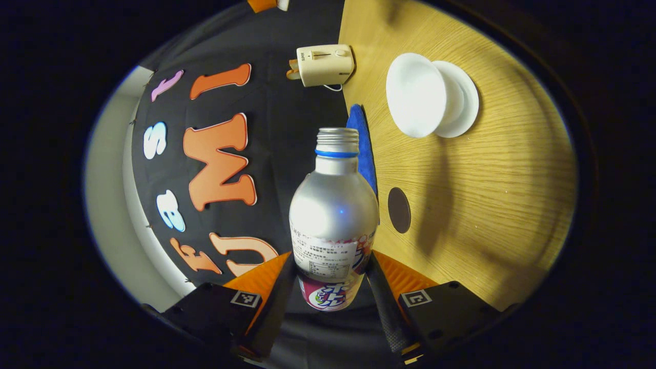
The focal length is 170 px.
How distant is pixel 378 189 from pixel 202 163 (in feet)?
1.862

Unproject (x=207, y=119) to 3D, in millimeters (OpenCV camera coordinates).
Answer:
(-435, -278, 425)

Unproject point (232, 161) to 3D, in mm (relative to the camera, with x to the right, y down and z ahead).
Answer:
(-306, -93, 459)

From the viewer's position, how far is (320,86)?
1.634ft

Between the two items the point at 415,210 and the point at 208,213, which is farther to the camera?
the point at 208,213

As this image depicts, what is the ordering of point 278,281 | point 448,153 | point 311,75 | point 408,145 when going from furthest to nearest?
point 311,75 → point 408,145 → point 448,153 → point 278,281

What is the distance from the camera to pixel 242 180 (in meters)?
0.473

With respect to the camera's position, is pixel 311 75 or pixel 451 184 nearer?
pixel 451 184

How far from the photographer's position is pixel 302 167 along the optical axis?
0.497 meters

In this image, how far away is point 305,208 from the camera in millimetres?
88

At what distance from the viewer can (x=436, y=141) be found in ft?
0.451

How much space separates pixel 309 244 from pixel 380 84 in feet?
0.989

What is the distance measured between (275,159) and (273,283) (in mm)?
451

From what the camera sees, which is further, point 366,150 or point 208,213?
point 208,213

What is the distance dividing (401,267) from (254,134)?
53.3 cm

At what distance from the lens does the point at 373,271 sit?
0.329ft

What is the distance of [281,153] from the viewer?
0.483 metres

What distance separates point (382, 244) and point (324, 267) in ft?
1.065

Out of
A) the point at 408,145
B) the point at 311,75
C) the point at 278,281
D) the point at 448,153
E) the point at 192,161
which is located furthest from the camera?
the point at 192,161

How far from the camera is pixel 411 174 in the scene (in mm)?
202

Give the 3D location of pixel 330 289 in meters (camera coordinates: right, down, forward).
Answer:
(0.002, 0.084, 0.097)

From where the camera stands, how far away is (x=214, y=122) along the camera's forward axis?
0.434 m

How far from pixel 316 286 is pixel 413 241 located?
175 mm
